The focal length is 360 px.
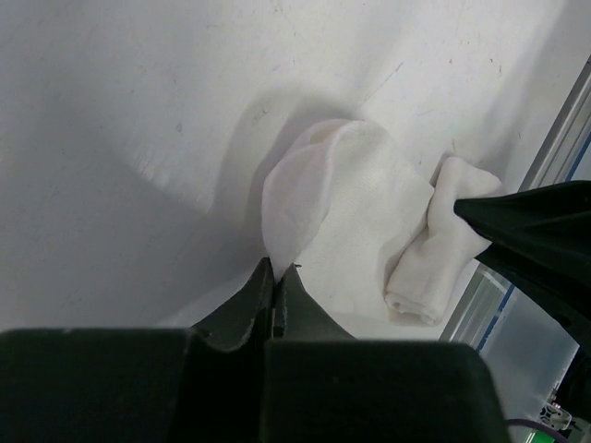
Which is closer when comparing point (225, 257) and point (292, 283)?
point (292, 283)

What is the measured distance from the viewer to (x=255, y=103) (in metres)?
0.132

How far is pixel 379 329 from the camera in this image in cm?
22.9

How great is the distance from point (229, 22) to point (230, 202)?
6.2 cm

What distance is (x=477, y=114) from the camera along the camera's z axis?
22.4 cm

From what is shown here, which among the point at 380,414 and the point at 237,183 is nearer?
the point at 380,414

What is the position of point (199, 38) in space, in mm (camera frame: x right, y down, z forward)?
(-30, -59, 114)

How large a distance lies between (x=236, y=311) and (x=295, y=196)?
58 mm

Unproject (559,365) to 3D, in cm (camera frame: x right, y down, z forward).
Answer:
(45.3, 24.3, 61.1)

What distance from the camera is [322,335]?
0.075 metres

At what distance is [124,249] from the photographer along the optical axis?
12.0 cm

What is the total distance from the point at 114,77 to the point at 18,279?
0.213ft

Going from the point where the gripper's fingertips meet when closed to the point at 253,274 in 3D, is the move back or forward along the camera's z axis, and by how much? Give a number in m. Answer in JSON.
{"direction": "back", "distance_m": 0.027}

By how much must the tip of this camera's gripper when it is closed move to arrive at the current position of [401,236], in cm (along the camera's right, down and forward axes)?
(6.6, -1.1, 5.3)

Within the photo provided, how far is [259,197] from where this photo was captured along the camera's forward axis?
146mm

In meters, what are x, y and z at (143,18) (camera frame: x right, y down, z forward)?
(-0.043, -0.059, 0.103)

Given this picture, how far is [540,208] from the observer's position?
20.5cm

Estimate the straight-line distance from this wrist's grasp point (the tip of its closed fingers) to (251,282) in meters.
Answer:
0.037

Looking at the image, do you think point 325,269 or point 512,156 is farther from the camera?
point 512,156

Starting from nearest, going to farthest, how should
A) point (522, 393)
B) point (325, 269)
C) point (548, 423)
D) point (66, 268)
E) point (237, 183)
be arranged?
point (66, 268) → point (237, 183) → point (325, 269) → point (522, 393) → point (548, 423)

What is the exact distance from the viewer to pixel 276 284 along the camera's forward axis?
0.387 feet

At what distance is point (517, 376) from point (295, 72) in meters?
0.507

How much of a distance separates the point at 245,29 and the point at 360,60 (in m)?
0.057

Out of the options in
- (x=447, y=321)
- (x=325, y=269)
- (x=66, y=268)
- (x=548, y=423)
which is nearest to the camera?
(x=66, y=268)

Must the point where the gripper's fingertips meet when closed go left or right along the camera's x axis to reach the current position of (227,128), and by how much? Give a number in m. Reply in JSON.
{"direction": "left", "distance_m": 0.018}

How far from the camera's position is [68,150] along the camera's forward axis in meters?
0.102
